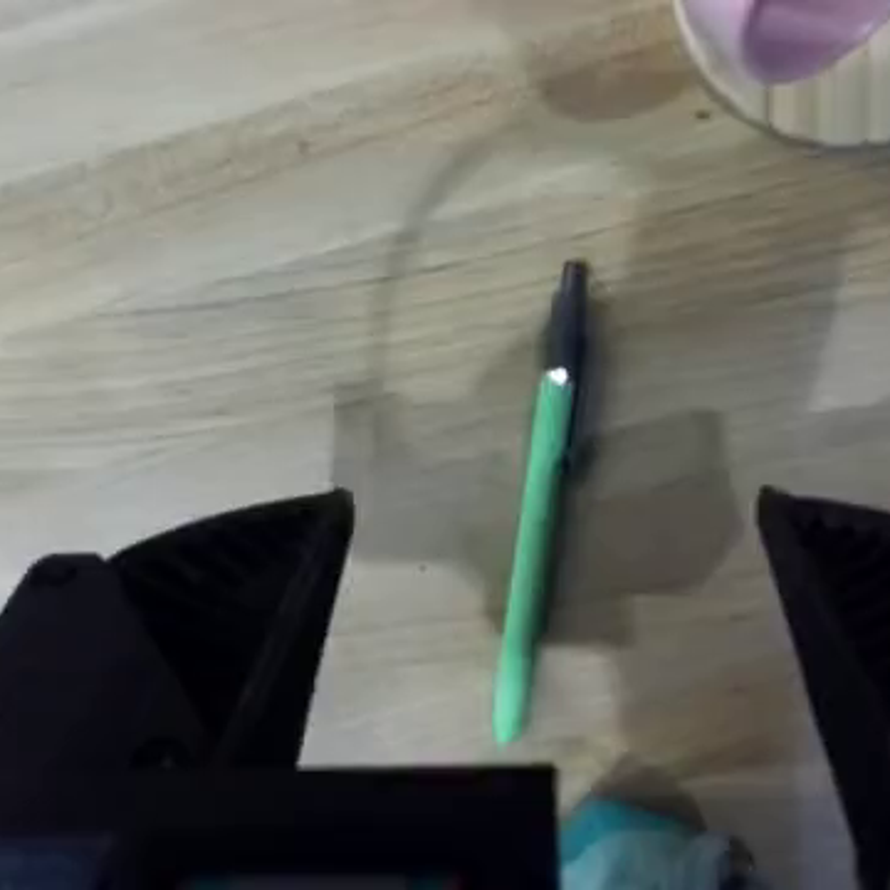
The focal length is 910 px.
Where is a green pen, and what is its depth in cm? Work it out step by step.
Pixel: (567, 320)
Opposite edges: (506, 744), (576, 262)
Size in the image = √((576 - 506)² + (744 - 262)²) = 487 px
Real size ≈ 14.8 cm
Depth = focal length × real size / size in the image = 910 × 14.8 / 487 = 27.7 cm
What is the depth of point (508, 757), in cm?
28.5
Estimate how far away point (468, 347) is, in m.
0.272
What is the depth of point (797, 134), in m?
0.249
